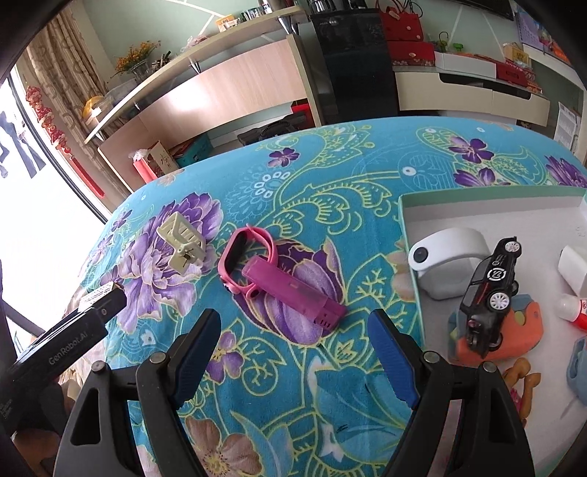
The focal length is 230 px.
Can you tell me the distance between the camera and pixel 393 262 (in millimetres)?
154

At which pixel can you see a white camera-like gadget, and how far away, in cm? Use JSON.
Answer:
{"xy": [449, 257], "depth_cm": 9.5}

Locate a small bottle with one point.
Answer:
[574, 310]

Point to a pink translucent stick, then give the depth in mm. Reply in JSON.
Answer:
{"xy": [294, 292], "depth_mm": 150}

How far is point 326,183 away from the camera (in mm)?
221

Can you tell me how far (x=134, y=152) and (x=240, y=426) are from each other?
4.994 ft

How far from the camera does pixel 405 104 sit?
87.6 centimetres

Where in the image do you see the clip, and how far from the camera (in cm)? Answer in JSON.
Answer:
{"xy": [182, 239], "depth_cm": 19.1}

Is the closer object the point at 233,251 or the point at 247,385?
the point at 247,385

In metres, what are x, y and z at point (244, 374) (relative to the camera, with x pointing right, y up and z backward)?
(-0.033, -0.084, -0.137)

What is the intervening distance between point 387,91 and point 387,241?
1.098 m

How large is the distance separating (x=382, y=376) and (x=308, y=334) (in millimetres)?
57

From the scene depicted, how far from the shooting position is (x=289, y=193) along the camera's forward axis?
0.228 m

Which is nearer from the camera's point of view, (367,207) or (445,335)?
(445,335)

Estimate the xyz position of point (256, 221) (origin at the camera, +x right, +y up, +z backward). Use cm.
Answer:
(-3.6, 3.1, -22.0)

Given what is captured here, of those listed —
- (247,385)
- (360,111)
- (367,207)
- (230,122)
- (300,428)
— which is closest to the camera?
(300,428)

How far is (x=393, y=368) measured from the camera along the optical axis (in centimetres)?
7.6

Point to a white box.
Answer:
(407, 220)

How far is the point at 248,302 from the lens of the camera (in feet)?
0.569

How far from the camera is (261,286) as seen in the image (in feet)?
0.516

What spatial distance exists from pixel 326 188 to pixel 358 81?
1.002 meters

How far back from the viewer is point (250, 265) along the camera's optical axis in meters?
0.165

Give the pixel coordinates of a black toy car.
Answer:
[490, 294]
